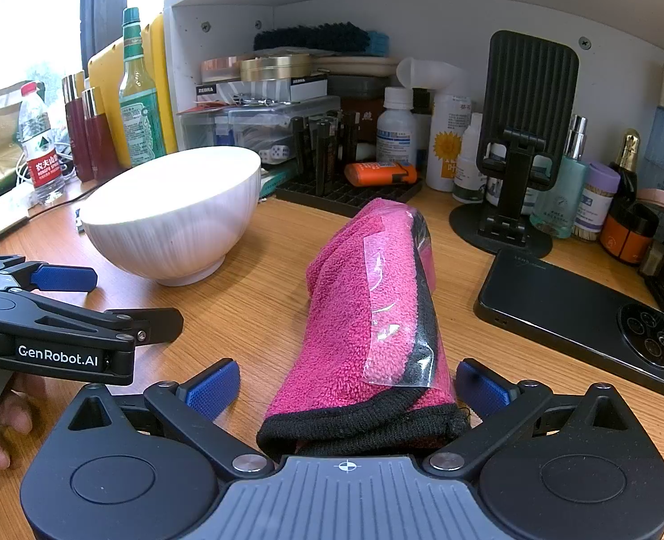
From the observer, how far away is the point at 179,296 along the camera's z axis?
0.608 ft

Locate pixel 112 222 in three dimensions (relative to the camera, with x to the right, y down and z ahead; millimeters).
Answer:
(-129, -29, 123)

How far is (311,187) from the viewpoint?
1.015 ft

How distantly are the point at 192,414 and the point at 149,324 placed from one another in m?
0.091

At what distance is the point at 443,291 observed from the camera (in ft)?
0.573

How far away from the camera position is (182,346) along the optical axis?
14.7 centimetres

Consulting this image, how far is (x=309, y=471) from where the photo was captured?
0.160ft

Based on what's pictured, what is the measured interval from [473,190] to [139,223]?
1.025 ft

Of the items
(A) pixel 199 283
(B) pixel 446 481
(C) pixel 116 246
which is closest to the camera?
(B) pixel 446 481

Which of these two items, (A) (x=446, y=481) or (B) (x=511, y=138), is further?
(B) (x=511, y=138)

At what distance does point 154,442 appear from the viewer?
0.050 metres

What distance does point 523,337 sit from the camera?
5.39 inches

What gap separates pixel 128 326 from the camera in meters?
0.115

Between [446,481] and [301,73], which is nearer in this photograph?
[446,481]

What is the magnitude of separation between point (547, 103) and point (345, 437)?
0.260m

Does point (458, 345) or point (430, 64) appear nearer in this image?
point (458, 345)

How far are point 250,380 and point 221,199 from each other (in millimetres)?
101

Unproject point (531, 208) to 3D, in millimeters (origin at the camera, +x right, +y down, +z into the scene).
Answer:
(214, -70, 237)

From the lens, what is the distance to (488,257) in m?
0.199

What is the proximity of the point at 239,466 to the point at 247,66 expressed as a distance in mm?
363

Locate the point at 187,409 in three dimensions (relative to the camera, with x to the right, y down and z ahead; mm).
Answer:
(-45, 42, 69)

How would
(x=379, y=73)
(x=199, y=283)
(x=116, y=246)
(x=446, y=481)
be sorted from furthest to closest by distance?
(x=379, y=73), (x=199, y=283), (x=116, y=246), (x=446, y=481)

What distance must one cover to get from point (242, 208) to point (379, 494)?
165 millimetres
